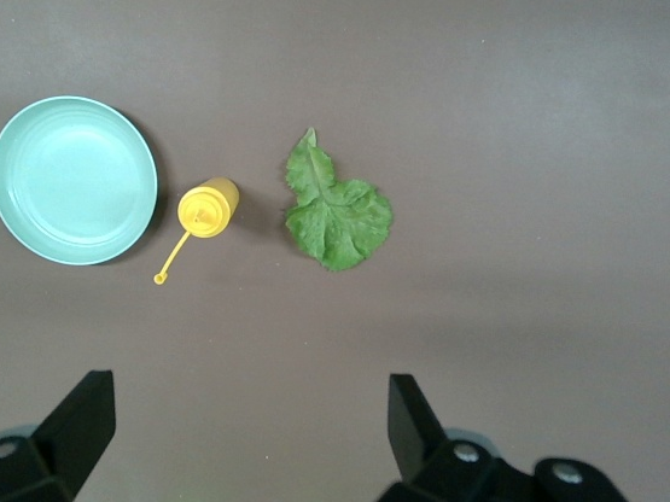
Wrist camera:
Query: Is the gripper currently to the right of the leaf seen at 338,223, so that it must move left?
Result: No.
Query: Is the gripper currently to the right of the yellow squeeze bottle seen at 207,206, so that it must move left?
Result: Yes.
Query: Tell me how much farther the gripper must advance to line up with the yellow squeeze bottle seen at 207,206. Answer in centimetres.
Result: 26.2 cm.
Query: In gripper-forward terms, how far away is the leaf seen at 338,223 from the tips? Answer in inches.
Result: 15.7 in.
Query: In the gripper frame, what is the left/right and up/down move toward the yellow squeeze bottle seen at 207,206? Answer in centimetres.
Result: Left 5.8 cm / up 3.6 cm.
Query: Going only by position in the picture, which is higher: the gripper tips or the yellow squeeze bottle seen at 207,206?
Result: The yellow squeeze bottle seen at 207,206.
